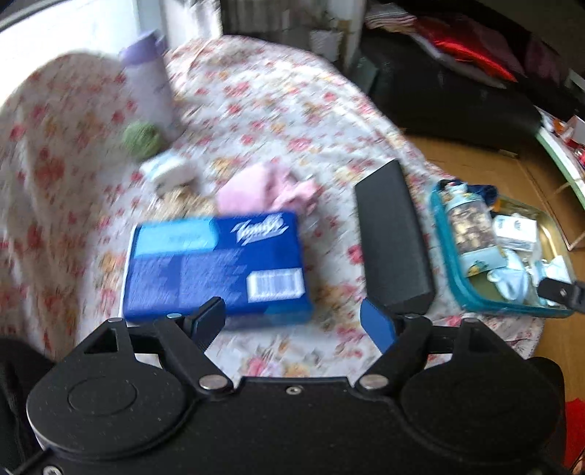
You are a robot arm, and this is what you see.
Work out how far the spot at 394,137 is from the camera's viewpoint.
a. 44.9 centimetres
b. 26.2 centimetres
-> a
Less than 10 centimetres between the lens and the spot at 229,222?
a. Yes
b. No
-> b
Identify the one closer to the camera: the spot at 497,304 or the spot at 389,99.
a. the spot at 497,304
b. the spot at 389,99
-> a
